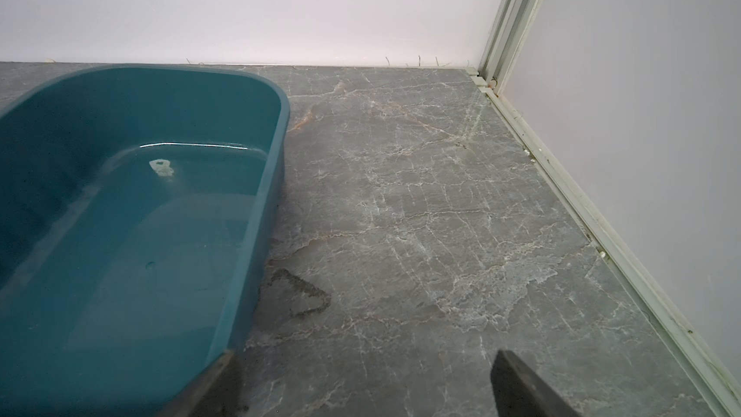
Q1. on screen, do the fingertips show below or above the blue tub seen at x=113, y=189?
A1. below

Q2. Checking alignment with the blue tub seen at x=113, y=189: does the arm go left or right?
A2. left

